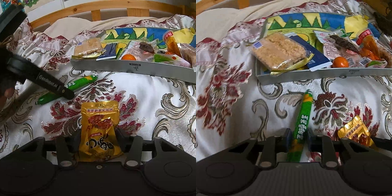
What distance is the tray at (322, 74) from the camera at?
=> It's about 0.198 m away.
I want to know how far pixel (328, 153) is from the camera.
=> About 0.069 m from the camera.
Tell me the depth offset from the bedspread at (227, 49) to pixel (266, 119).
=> -0.060 m, approximately.
